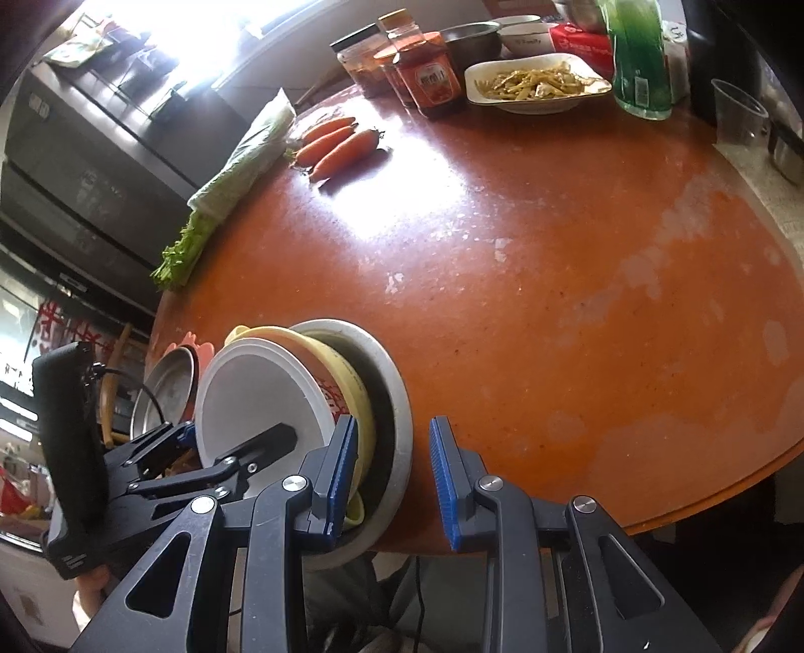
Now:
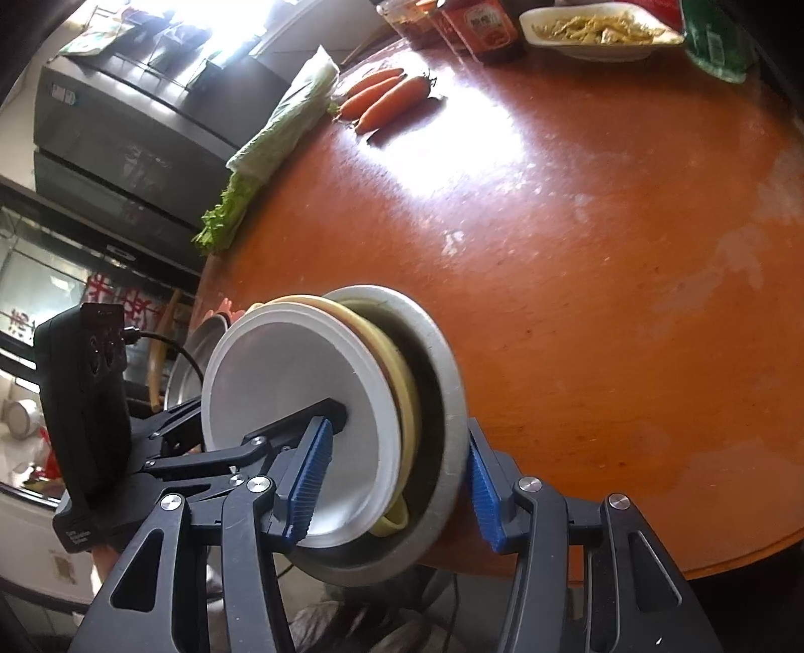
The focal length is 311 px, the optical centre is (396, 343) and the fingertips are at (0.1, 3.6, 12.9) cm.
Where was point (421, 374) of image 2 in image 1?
[374, 391]
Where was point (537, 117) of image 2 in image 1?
[471, 170]
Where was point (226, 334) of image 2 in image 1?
[211, 361]
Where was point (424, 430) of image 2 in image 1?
[377, 439]
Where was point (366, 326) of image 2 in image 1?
[330, 353]
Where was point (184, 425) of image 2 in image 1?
[152, 452]
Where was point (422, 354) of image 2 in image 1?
[375, 374]
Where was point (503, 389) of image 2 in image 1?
[438, 398]
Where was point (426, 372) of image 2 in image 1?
[379, 389]
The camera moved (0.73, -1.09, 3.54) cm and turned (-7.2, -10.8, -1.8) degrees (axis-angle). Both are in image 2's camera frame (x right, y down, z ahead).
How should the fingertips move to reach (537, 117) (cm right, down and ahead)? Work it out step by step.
In image 1: (471, 170)
Lens distortion: too large to triangulate
Depth by eye ~ 16.9 cm
Right of the camera ~ 10.6 cm
Down from the camera ~ -17.1 cm
From the fingertips = (right, down, depth) - fingertips = (10.6, -17.1, 16.9) - (0.1, 3.6, 12.9) = (10.5, -20.7, 4.0) cm
Between the fingers? no
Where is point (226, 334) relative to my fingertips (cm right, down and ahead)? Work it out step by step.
In image 1: (211, 361)
Lens distortion: too large to triangulate
Depth by eye ~ 13.3 cm
Right of the camera ~ -8.1 cm
Down from the camera ~ -0.5 cm
From the fingertips = (right, down, depth) - fingertips = (-8.1, -0.5, 13.3) - (0.1, 3.6, 12.9) = (-8.2, -4.1, 0.4) cm
Between the fingers? no
